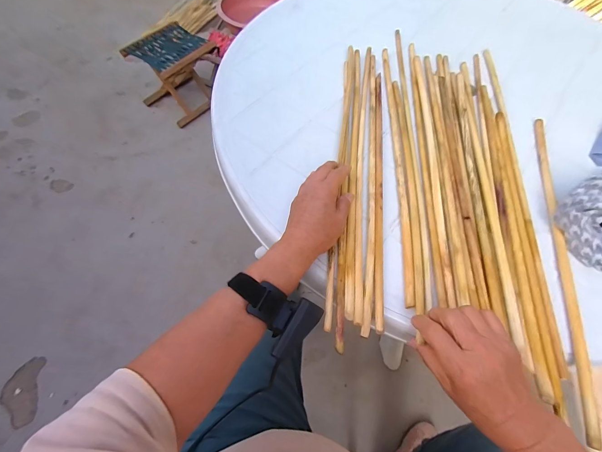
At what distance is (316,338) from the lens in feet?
3.252

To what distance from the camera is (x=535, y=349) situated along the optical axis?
1.048ft

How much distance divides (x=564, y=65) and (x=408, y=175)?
1.339 feet

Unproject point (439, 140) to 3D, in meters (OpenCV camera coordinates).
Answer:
(0.213, -0.132, 0.455)

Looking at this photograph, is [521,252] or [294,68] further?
[294,68]

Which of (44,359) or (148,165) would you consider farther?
(148,165)

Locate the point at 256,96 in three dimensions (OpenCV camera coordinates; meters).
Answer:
(-0.077, -0.221, 0.503)

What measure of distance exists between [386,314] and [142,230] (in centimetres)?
107.7

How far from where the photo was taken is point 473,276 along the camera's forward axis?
35.2 cm

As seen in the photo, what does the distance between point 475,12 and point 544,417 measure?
73.8 cm

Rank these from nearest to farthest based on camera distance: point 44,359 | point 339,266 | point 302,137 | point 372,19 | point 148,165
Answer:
point 339,266 → point 302,137 → point 372,19 → point 44,359 → point 148,165

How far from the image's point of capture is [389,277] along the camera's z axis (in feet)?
1.210

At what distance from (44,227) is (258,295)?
1.392 meters

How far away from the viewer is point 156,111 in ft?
4.409

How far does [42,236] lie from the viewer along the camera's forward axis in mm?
1250

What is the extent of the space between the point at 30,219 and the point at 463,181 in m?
1.516

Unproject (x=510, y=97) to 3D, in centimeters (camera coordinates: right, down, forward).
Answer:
(37.8, -23.1, 53.7)

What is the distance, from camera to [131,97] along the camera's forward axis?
131.9 centimetres

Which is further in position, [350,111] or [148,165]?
[148,165]

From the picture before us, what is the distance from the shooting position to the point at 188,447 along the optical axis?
38.3 cm

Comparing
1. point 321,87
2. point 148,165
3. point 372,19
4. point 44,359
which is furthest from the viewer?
point 148,165

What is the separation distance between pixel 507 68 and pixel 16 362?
1.532 metres

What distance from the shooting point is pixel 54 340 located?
0.946 metres
